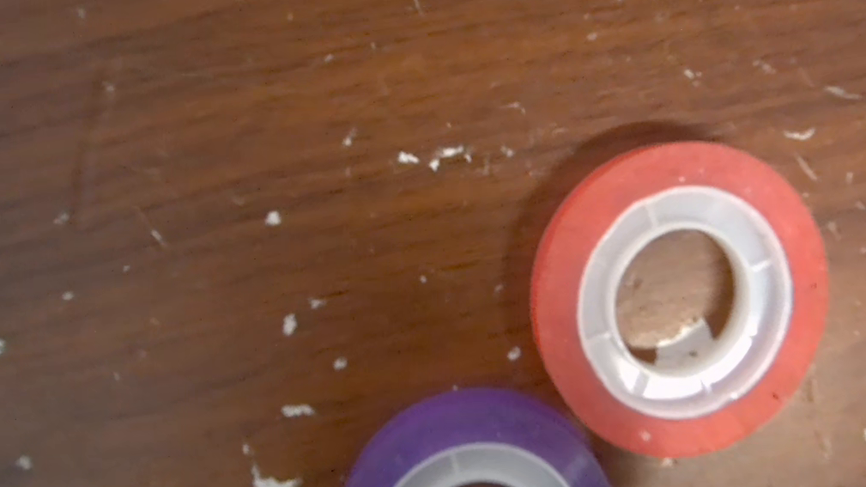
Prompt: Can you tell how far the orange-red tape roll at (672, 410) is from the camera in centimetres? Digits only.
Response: 10.6

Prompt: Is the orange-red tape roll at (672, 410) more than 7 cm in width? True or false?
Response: false

